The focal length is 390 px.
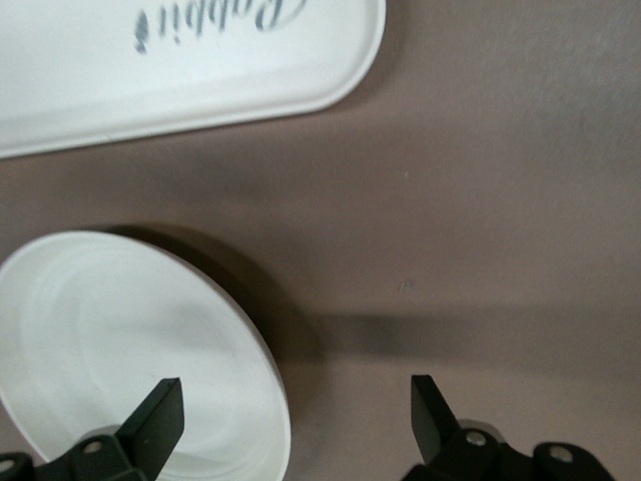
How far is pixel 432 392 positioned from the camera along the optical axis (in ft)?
0.428

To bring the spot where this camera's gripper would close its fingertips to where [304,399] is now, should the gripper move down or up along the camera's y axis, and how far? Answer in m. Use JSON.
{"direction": "down", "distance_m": 0.029}

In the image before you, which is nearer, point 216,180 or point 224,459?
point 216,180

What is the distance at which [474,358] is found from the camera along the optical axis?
7.26 inches

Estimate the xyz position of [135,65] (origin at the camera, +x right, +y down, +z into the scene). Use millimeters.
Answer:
(-86, -81, 176)

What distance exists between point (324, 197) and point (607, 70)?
0.117 metres

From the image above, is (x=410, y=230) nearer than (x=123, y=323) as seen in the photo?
Yes

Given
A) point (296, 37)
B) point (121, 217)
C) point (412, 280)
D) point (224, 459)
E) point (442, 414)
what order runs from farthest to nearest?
point (224, 459) > point (121, 217) > point (412, 280) > point (296, 37) > point (442, 414)

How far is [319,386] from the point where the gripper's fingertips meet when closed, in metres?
0.053

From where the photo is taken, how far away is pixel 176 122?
179 mm

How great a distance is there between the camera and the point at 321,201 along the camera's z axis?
0.589 feet

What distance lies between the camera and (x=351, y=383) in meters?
0.206

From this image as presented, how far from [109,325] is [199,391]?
6.8cm

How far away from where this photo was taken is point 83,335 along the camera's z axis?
243mm

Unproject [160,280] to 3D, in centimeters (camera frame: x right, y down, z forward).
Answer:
(-8.8, 2.1, 21.0)

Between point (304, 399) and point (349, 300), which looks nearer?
point (349, 300)

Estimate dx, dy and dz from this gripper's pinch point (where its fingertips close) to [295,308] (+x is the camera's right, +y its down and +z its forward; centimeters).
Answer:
(-0.3, -2.6, 3.7)

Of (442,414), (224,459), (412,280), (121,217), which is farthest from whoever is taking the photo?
(224,459)

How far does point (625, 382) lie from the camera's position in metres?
0.170

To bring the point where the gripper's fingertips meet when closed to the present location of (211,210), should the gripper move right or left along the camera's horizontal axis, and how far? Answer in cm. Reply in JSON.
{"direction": "left", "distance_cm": 4.5}

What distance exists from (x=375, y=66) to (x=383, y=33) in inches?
0.49

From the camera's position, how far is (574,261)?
0.525 ft

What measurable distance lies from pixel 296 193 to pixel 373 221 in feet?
0.124

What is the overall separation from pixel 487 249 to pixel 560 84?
0.224 feet

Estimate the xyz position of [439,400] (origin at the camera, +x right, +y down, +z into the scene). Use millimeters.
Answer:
(38, 51, 125)

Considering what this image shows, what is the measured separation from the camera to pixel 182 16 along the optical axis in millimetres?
164

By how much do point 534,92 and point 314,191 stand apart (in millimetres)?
96
